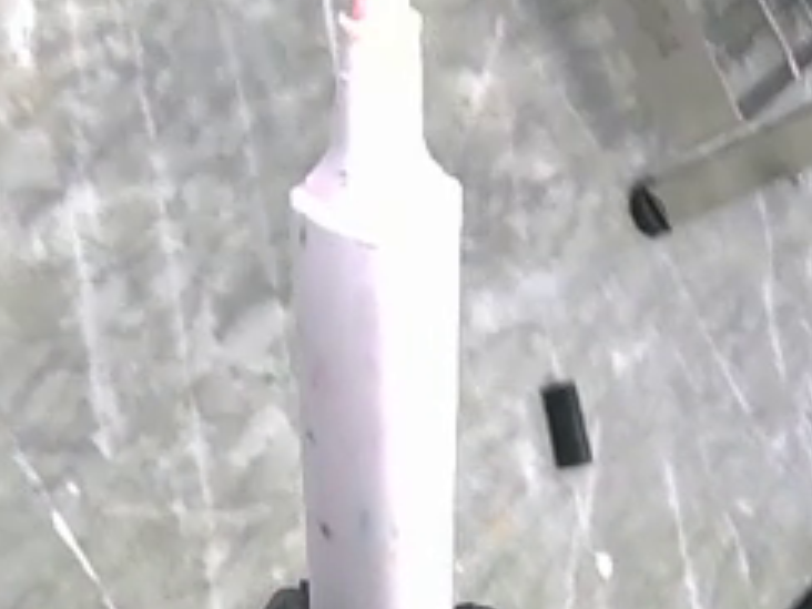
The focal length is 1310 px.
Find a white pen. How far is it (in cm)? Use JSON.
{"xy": [374, 201], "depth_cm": 8.9}
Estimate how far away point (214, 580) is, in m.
0.370
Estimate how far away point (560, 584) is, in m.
0.460
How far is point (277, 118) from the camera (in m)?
0.414
